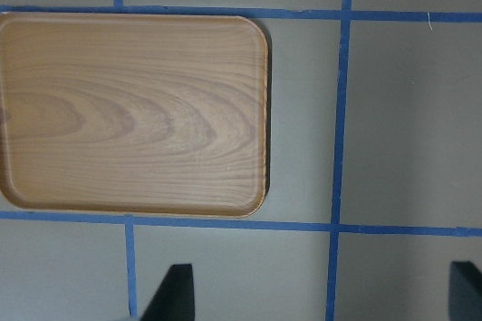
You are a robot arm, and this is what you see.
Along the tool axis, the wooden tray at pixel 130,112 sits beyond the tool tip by 0.313 m.
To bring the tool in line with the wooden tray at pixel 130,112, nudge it left.
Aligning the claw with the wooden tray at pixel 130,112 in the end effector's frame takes 0.186 m left and 0.035 m up.
